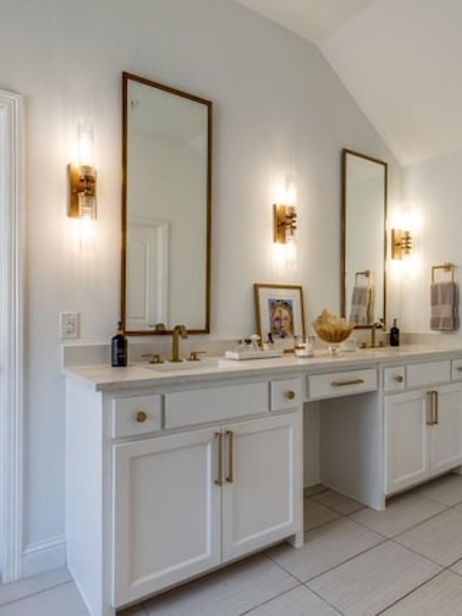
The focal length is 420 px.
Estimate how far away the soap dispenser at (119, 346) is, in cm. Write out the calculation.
Edge pixels: (119, 321), (119, 367)
Actual size ≈ 21.4 cm
Size in the image = 367 − 321 = 46 px
Depth = focal length × actual size ÷ size in the image = 420 × 21.4 ÷ 46 = 195.4 cm
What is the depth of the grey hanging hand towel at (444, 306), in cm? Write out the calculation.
Edge pixels: (444, 281), (443, 332)
Actual size ≈ 37.4 cm
Size in the image = √((444 − 443)² + (332 − 281)²) = 51 px
Depth = focal length × actual size ÷ size in the image = 420 × 37.4 ÷ 51 = 308.0 cm
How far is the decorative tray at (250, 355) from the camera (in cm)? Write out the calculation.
Edge pixels: (224, 355), (282, 354)
Actual size ≈ 31.4 cm
Size in the image = √((282 − 224)² + (355 − 354)²) = 58 px
Depth = focal length × actual size ÷ size in the image = 420 × 31.4 ÷ 58 = 227.4 cm
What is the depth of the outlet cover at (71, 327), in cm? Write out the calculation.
Edge pixels: (69, 311), (69, 339)
Actual size ≈ 13.2 cm
Size in the image = 339 − 311 = 28 px
Depth = focal length × actual size ÷ size in the image = 420 × 13.2 ÷ 28 = 198.0 cm
